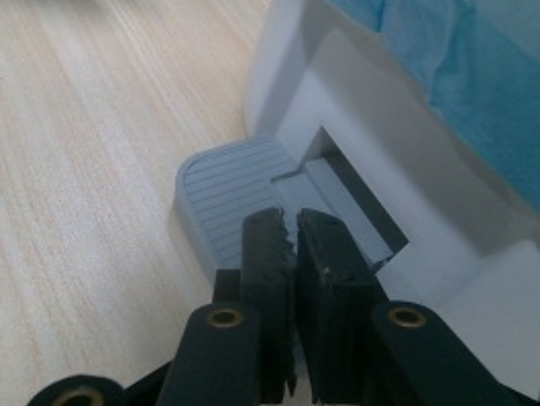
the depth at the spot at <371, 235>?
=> Approx. 10.7 cm.
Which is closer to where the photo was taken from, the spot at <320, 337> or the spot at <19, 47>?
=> The spot at <320, 337>.
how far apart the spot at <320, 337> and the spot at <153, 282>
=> Approx. 5.8 cm.
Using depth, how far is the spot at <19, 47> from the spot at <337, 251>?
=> Approx. 13.6 cm.
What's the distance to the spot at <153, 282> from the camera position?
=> Approx. 11.6 cm.
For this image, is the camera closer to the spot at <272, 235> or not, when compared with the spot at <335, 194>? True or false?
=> True.
